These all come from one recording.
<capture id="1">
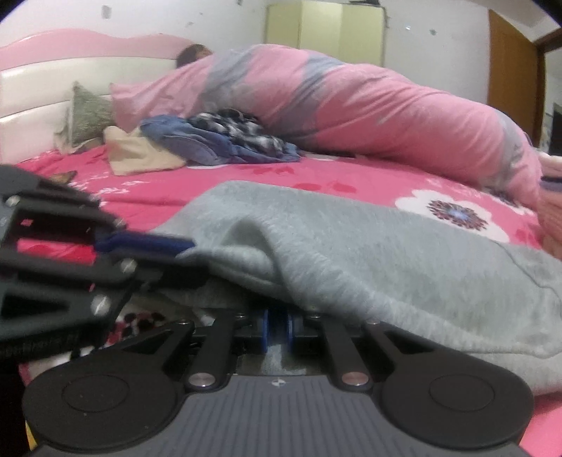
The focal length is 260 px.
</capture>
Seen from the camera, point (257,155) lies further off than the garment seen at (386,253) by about 395 millimeters.
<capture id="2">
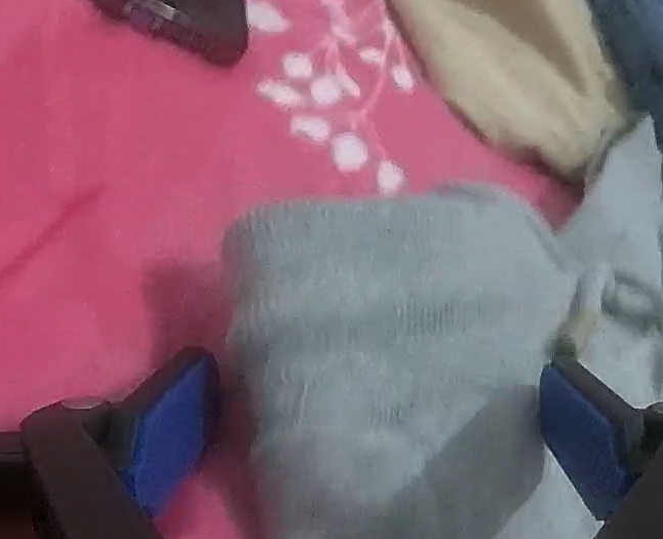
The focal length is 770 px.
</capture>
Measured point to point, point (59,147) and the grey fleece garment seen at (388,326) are 86 millimeters apart.
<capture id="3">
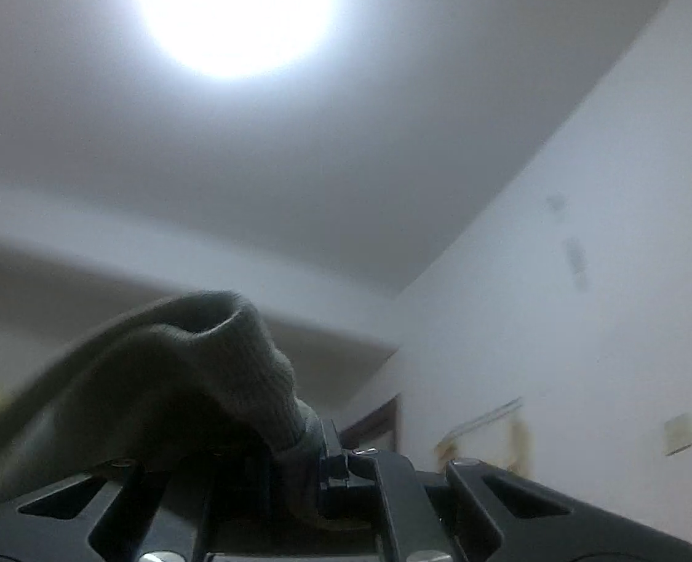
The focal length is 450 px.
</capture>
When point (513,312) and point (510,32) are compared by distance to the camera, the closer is point (510,32).
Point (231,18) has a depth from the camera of 1435 millimeters.
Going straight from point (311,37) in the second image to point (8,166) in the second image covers 165 millimeters.
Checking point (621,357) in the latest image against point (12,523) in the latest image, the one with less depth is point (12,523) in the latest image.
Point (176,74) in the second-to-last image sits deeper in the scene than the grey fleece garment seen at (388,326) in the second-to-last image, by 69 millimeters.
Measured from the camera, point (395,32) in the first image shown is 1742 millimeters away.
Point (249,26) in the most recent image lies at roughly 1463 millimeters from the camera.
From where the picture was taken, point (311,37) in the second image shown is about 292 millimeters away.
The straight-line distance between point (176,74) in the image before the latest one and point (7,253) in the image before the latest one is 95 millimeters.
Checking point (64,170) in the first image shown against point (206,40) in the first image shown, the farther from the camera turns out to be point (206,40) in the first image shown.
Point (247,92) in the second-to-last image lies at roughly 239 millimeters from the camera.
